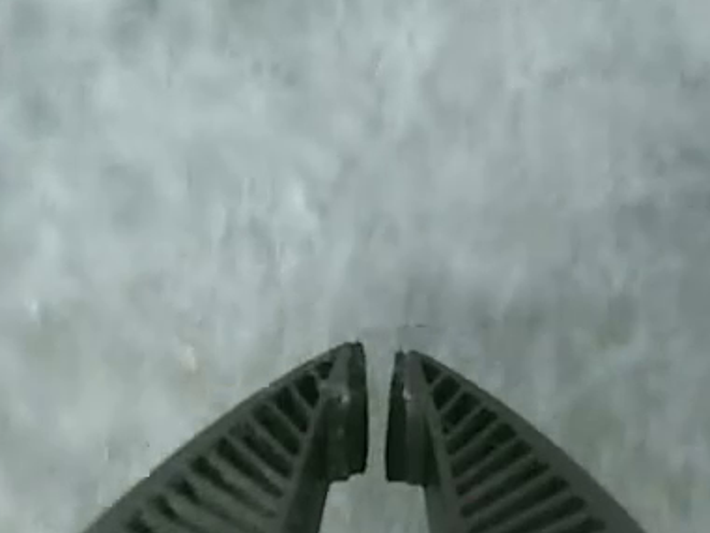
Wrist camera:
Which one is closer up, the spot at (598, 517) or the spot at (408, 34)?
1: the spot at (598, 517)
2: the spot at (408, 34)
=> 1
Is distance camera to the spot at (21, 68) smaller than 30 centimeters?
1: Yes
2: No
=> 1
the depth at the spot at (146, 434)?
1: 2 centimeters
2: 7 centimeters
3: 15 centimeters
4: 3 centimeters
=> 3
